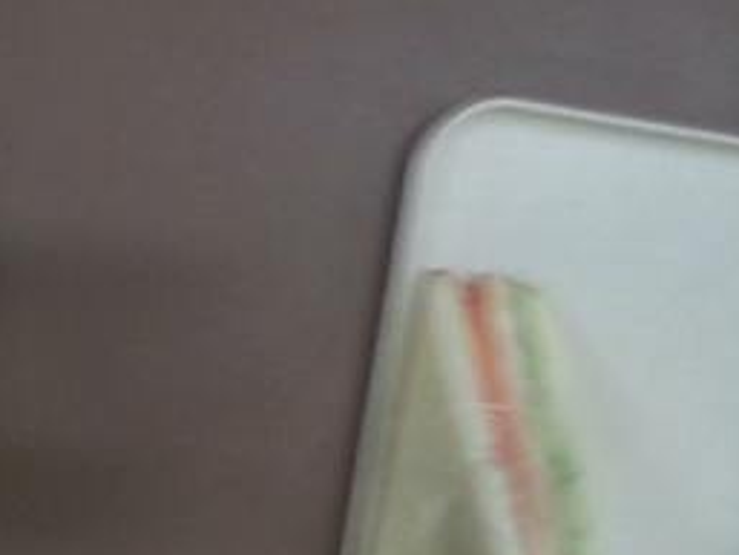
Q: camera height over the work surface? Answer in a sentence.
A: It's 42.6 cm up.
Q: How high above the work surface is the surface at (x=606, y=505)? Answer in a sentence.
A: It's 0.0 cm up.
